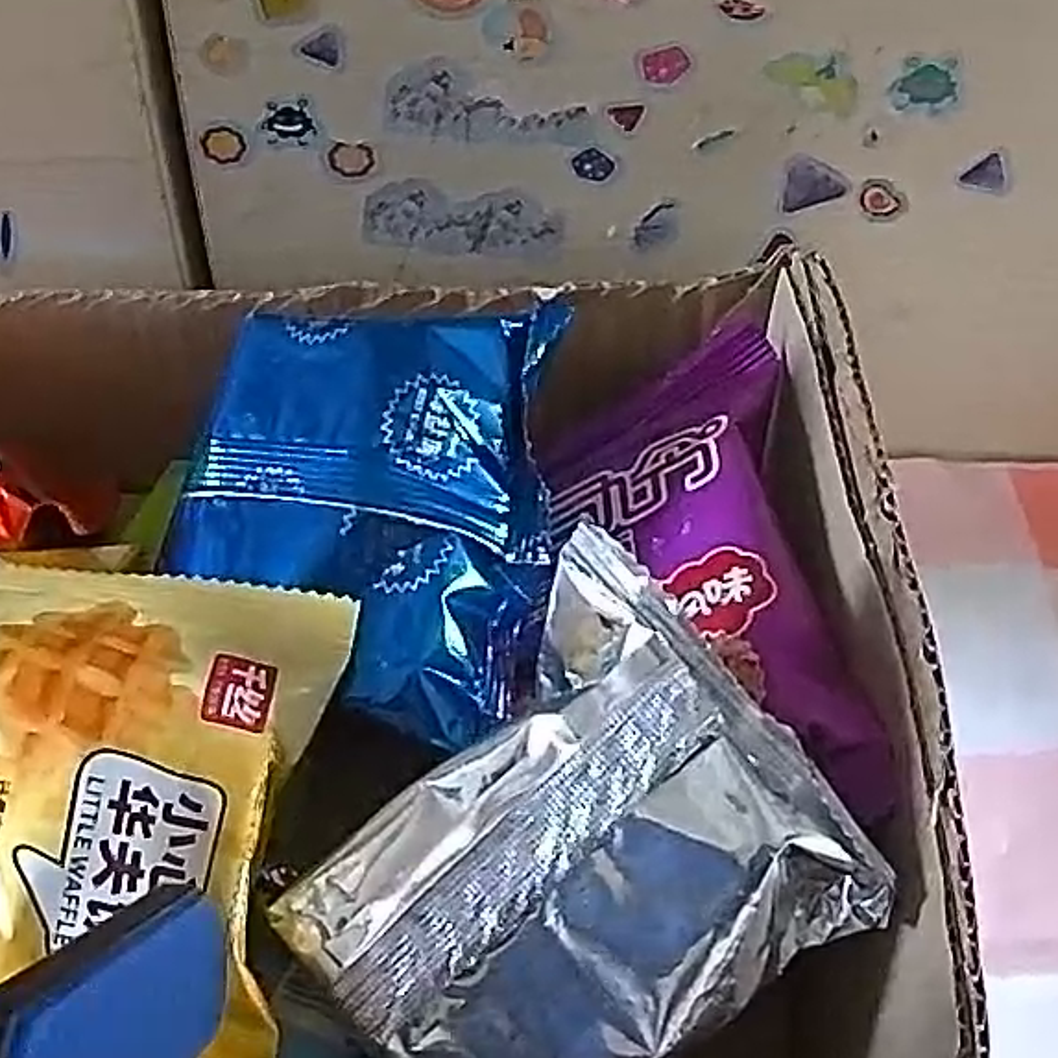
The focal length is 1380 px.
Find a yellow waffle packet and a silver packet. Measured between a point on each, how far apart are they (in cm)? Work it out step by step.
Yellow waffle packet: pixel (133, 722), depth: about 20.6 cm
Silver packet: pixel (575, 896), depth: about 19.4 cm
Difference across the image: about 7.5 cm
Depth difference = 20.6 - 19.4 = 1.2 cm
Straight-line distance = sqrt(difference across the image^2 + depth difference^2) = sqrt(7.5^2 + 1.2^2) = 7.6 cm
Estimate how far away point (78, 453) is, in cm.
30.9
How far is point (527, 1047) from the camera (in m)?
0.193
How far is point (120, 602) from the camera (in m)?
0.220
